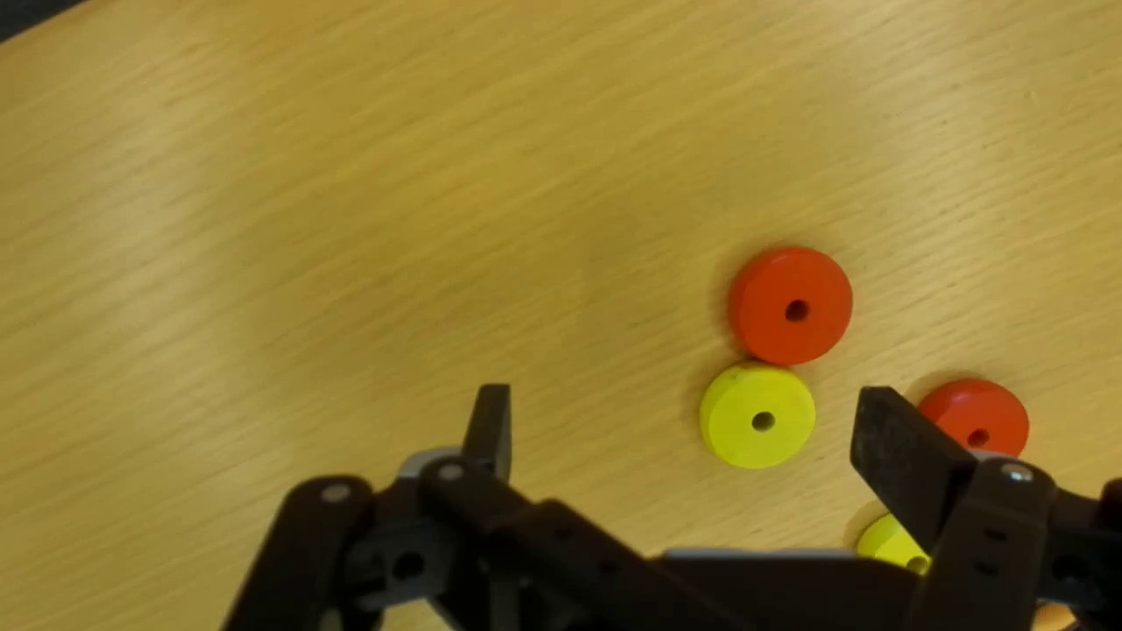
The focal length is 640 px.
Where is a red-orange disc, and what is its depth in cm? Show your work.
Pixel: (792, 292)
Edge pixels: (729, 306), (852, 306)
Apparent size = 852 - 729 = 123 px
Physical size ≈ 3.7 cm
Depth = focal length × physical size / apparent size = 640 × 3.7 / 123 = 19.3 cm
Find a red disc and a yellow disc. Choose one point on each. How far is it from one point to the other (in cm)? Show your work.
Red disc: pixel (971, 406), depth ≈ 21.2 cm
Yellow disc: pixel (757, 401), depth ≈ 20.5 cm
Gap in the image plane ≈ 7.3 cm
Depth gap = 21.2 - 20.5 = 0.7 cm
Distance = √(gap in the image plane² + depth gap²) = √(7.3² + 0.7²) = 7.3 cm
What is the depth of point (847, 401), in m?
0.220
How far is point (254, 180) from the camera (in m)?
0.179
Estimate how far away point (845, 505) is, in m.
0.235
